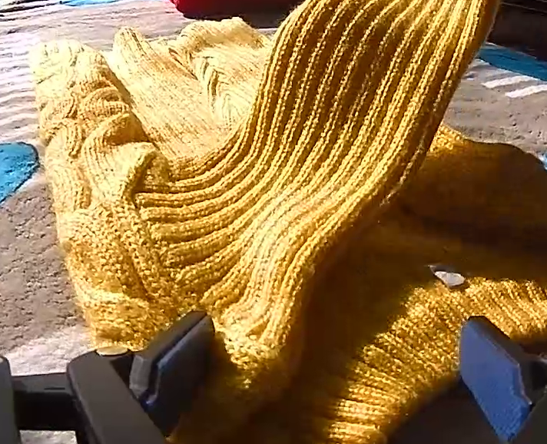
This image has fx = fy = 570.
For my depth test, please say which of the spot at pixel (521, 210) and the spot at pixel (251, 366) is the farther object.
The spot at pixel (521, 210).
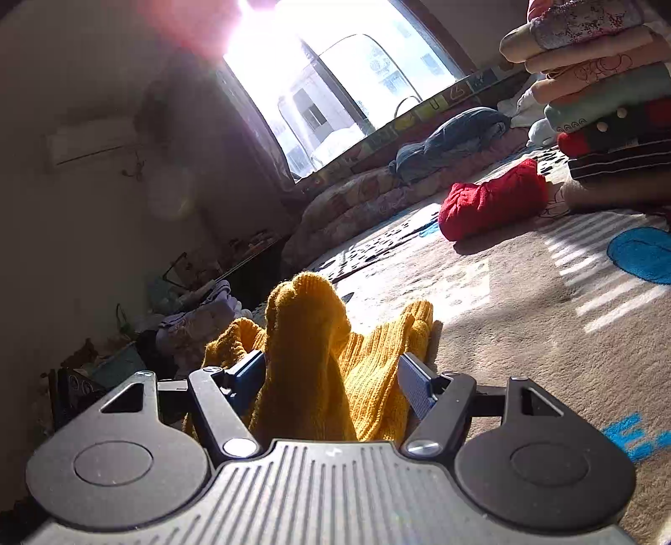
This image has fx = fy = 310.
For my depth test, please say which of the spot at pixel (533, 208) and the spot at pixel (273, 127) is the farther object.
The spot at pixel (273, 127).
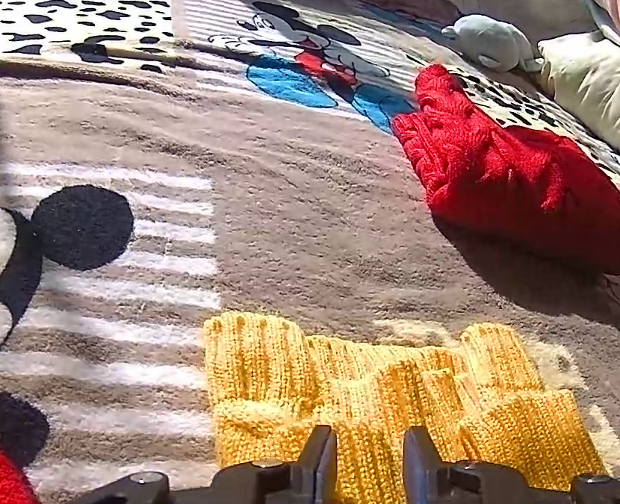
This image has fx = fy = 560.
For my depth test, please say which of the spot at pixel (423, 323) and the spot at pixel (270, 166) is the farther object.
The spot at pixel (270, 166).
